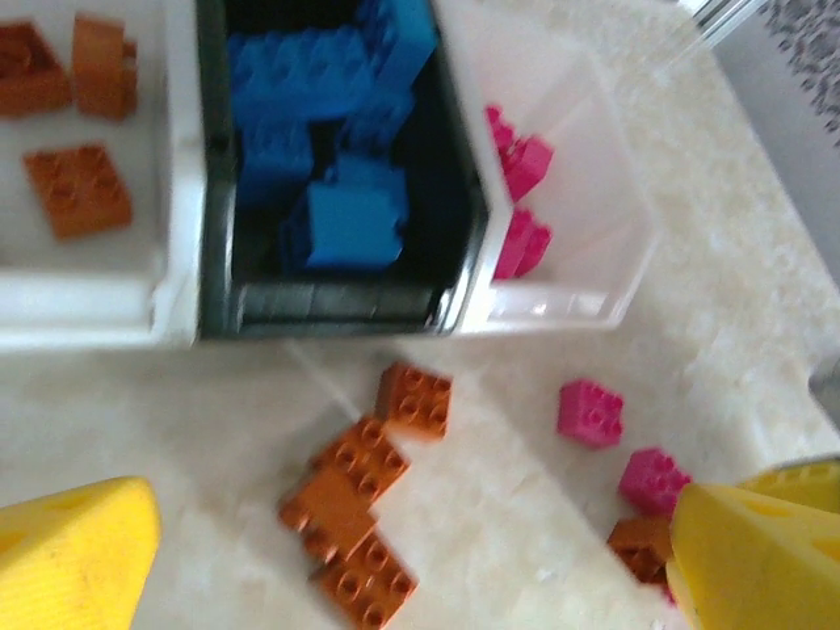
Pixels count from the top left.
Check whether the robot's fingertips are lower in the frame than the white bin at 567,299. Yes.
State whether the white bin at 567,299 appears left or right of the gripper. My answer: right.
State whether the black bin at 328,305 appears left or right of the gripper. My answer: left.
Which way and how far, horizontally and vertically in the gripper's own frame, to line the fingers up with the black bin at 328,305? Move the gripper 38 mm left and 21 mm down.
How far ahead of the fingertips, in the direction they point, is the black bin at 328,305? 135 mm ahead.
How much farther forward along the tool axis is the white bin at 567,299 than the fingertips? 196 mm or so.
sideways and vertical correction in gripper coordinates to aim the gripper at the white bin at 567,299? In the gripper frame, pointing the fingers straight at the white bin at 567,299 calls for a shift of 85 mm right and 45 mm down.
